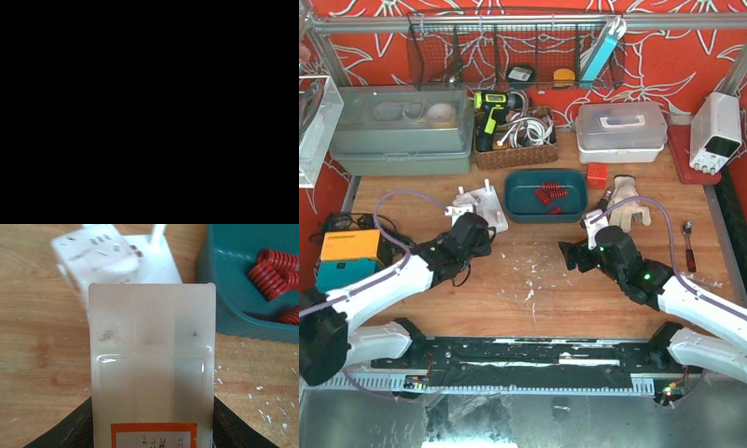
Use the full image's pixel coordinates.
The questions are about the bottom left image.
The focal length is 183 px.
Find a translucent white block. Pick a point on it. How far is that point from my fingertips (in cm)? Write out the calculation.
Where the fingertips would meet: at (154, 402), depth ≈ 9.5 cm
Translucent white block: at (152, 341), depth ≈ 7.1 cm
Ahead = object depth - fingertip depth = 7.1 - 9.5 = -2.4 cm
Right of the fingertips ≈ -0.1 cm
Down from the fingertips ≈ -3.2 cm
Total distance = √(ahead² + right² + down²) = √((-2.4)² + (-0.1)² + (-3.2)²) = 4.0 cm
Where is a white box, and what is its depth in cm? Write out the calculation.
Pixel: (152, 355)
Edges: (90, 365), (214, 365)
Span in the image = 214 - 90 = 124 px
Real span ≈ 4.8 cm
Distance = focal length · real span / span in the image = 183 · 4.8 / 124 = 7.1 cm
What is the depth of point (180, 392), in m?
0.07
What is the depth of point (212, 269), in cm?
18.0
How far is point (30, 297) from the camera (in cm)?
20.0
